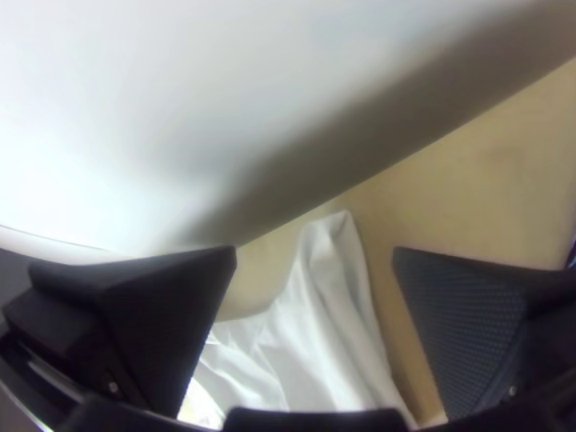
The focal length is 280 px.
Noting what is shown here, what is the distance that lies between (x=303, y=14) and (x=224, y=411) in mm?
601

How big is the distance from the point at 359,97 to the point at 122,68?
1.095ft

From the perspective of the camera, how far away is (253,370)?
0.343 metres

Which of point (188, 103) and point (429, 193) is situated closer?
point (429, 193)

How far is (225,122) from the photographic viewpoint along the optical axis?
0.388m

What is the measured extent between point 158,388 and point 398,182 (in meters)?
0.232

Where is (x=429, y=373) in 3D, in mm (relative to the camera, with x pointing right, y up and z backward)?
(112, -137, -181)

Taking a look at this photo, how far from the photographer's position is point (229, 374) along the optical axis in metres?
0.388

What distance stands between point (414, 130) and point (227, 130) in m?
0.330

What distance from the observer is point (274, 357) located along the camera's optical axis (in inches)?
11.80

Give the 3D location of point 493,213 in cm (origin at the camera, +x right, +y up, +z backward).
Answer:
(15.3, -0.2, -16.5)

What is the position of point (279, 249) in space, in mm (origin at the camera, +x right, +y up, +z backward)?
(-10, -40, -334)

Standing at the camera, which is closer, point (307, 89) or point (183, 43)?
point (183, 43)

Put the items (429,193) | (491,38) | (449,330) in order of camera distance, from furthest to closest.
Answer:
(491,38), (429,193), (449,330)

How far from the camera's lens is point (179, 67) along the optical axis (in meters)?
0.278

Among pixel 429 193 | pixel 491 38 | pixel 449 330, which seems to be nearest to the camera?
pixel 449 330

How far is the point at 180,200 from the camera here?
615 mm

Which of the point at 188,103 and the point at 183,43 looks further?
the point at 188,103

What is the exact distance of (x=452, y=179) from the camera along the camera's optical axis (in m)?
0.193

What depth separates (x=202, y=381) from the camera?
0.443 meters

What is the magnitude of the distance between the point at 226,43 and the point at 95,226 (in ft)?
2.532

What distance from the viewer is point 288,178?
0.575 meters

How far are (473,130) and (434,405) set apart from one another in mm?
239
